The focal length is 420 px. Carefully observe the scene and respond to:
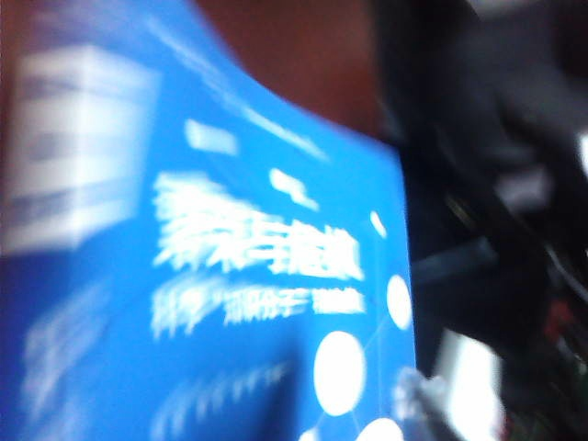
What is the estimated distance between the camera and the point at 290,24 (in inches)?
8.93

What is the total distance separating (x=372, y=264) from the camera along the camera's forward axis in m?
0.215

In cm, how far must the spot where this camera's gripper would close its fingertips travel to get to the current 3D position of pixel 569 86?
17.2

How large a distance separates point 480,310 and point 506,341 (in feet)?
0.061

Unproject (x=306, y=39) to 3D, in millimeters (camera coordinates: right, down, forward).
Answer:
(3, -103, 238)

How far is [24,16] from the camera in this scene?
11.2cm

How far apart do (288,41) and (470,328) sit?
0.583 feet

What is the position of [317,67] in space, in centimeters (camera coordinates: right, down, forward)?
(0.9, -8.9, 24.1)

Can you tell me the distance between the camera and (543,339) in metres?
0.199

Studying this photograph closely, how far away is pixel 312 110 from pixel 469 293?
12.5 cm

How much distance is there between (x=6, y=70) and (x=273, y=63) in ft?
0.393

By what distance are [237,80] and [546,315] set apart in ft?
0.579

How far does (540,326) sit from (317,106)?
0.515 feet

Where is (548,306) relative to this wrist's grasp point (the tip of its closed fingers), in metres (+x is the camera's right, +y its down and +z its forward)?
(0.123, 0.001, 0.099)

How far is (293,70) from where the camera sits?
21.9cm

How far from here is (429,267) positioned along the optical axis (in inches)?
8.70

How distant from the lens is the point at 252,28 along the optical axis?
0.197 metres

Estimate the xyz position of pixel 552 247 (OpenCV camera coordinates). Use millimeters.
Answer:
(117, 12, 196)

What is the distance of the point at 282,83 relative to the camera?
0.683ft

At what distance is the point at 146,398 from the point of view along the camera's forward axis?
123 millimetres
